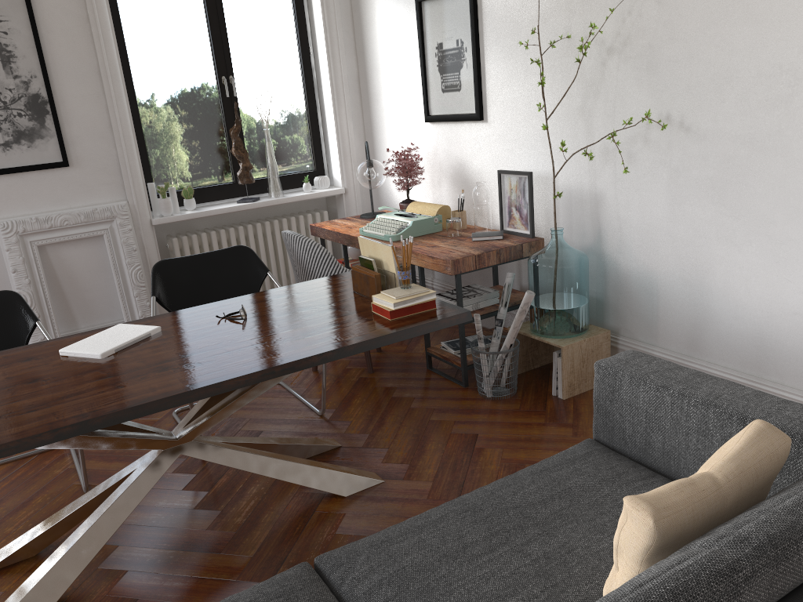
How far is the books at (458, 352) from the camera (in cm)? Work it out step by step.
Edges: (441, 344), (476, 349)
Actual span ≈ 20.9 cm
Span in pixels = √((476 - 441)² + (349 - 344)²) = 35 px
Focal length ≈ 700 px
Depth = focal length · actual span / span in pixels = 700 · 20.9 / 35 = 418.0 cm
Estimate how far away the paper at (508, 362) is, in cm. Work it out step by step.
Edges: (511, 344), (503, 387)
Actual span ≈ 23.9 cm
Span in pixels = √((511 - 503)² + (387 - 344)²) = 44 px
Depth = focal length · actual span / span in pixels = 700 · 23.9 / 44 = 380.2 cm
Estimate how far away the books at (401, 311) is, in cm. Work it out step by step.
Edges: (372, 311), (435, 307)
Actual span ≈ 25.8 cm
Span in pixels = √((435 - 372)² + (311 - 307)²) = 63 px
Depth = focal length · actual span / span in pixels = 700 · 25.8 / 63 = 286.7 cm
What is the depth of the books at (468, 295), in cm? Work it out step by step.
Edges: (436, 299), (498, 291)
Actual span ≈ 35.4 cm
Span in pixels = √((498 - 436)² + (299 - 291)²) = 63 px
Depth = focal length · actual span / span in pixels = 700 · 35.4 / 63 = 393.3 cm
